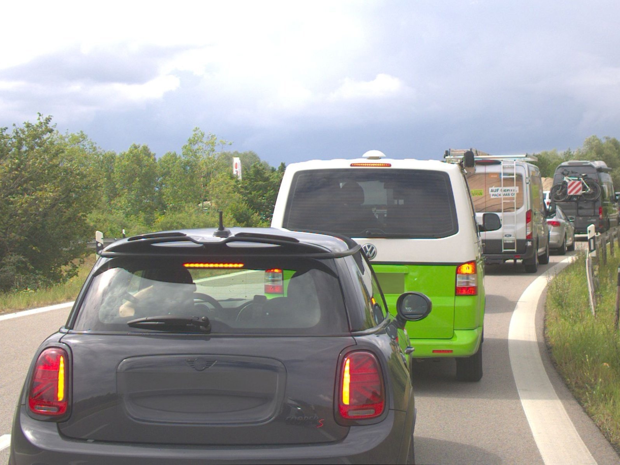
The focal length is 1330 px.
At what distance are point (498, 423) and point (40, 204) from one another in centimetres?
2229

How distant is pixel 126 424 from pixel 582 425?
4916 millimetres

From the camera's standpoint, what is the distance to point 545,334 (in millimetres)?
15933

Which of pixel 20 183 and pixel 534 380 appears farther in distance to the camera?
pixel 20 183

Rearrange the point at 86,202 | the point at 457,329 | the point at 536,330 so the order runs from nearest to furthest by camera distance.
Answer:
the point at 457,329 → the point at 536,330 → the point at 86,202

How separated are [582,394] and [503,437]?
7.98 feet

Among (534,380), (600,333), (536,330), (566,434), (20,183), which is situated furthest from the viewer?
(20,183)

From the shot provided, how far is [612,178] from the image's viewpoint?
47005 millimetres

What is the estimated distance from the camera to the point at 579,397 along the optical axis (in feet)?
35.3

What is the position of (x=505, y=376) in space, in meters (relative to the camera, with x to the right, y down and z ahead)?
(1.81, 1.31, 12.26)

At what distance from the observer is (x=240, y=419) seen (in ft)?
17.3

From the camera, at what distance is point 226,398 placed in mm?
5252

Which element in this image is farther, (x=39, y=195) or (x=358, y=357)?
(x=39, y=195)

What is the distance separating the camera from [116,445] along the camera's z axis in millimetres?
5253

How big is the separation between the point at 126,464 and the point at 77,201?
29.0 metres

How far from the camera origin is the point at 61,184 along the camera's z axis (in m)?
34.3

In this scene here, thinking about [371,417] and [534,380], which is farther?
[534,380]

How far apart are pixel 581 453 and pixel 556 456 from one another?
0.20 metres

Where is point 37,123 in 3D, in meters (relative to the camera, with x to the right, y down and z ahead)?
(-6.83, -2.71, 33.28)

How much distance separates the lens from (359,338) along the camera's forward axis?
5.30 meters

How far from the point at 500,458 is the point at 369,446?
3.16 meters

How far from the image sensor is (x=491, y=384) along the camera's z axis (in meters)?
11.5

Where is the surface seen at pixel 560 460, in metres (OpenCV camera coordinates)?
(1.59, 1.44, 8.42)
